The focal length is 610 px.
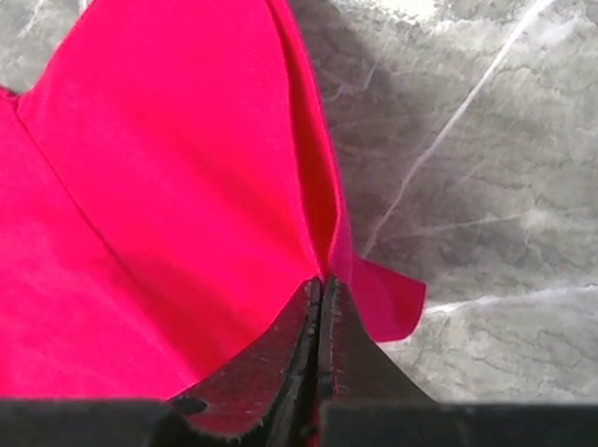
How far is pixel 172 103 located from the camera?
0.229 m

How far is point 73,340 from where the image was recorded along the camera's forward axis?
0.279 metres

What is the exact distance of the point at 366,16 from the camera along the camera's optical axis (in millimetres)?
199

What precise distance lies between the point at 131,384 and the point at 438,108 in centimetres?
17.8

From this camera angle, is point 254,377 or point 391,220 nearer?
point 254,377

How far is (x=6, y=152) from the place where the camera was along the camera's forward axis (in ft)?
0.893

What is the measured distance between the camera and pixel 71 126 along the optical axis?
0.819 ft

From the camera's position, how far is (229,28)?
213 millimetres

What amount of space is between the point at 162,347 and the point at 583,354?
162 mm

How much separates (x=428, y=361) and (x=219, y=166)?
10.7cm

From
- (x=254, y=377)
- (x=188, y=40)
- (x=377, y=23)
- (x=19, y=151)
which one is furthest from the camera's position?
(x=19, y=151)

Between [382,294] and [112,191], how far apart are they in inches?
4.58

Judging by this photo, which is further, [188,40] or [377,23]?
[188,40]

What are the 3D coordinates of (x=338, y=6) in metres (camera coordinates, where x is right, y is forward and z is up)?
(0.014, 0.202, 0.073)

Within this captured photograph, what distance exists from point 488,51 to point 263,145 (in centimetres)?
8.3

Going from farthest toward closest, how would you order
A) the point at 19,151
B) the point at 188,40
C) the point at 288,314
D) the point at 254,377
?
the point at 19,151 → the point at 188,40 → the point at 288,314 → the point at 254,377

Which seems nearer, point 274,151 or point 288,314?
point 288,314

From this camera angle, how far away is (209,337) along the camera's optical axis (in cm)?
24.5

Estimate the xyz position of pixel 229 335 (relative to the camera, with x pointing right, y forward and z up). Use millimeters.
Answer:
(-27, 241, -44)

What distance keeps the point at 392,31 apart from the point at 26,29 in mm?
155

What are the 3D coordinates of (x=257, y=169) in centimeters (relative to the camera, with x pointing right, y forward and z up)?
(-1.5, 22.0, 1.9)

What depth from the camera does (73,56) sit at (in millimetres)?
241

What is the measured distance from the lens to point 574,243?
193 mm
